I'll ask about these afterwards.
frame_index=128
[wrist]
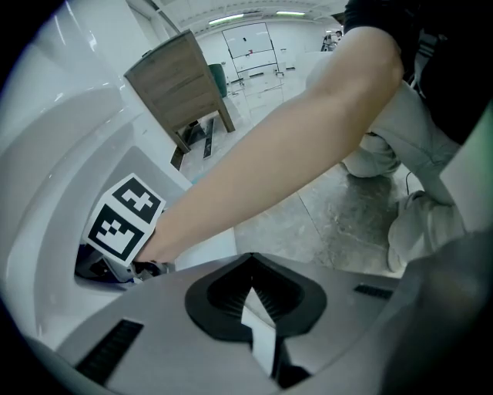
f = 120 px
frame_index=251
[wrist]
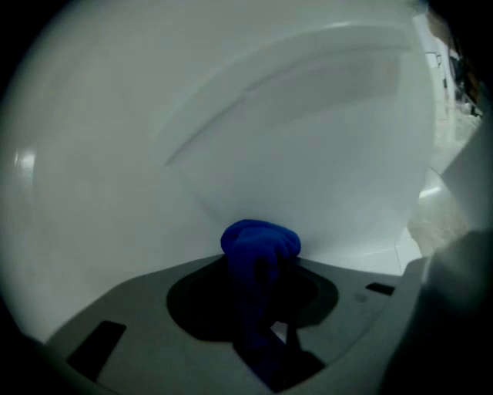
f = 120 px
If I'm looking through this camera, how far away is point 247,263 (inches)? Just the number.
3.1
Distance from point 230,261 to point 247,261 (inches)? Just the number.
0.5
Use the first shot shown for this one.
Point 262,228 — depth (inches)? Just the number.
14.7
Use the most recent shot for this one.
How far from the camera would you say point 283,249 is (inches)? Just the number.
3.3
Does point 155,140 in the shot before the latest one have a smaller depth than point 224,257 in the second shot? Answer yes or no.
No.
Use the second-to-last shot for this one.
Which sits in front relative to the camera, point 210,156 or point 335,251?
point 335,251
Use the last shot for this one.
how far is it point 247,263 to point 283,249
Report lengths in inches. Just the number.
1.2
